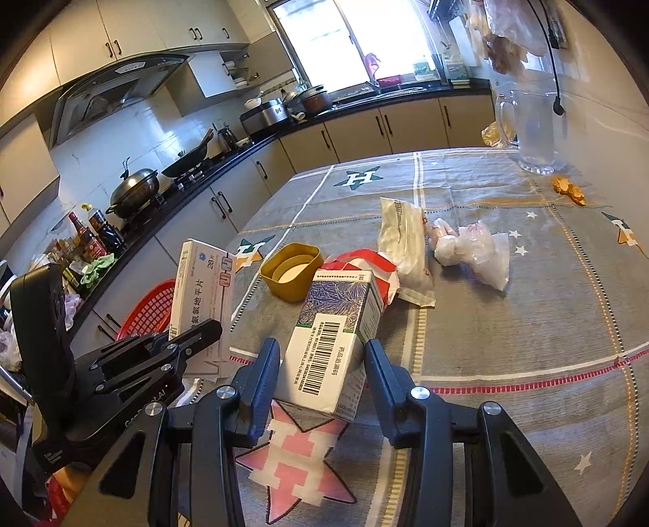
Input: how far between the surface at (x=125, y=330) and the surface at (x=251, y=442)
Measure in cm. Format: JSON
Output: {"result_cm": 52.2}
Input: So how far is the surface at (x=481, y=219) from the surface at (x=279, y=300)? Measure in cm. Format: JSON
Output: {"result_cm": 27.2}
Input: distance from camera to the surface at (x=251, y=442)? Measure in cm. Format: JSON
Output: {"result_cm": 6.4}
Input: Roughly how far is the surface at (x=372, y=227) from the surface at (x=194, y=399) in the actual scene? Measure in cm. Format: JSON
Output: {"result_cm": 30.6}
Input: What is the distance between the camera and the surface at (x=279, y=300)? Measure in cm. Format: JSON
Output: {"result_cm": 28.3}
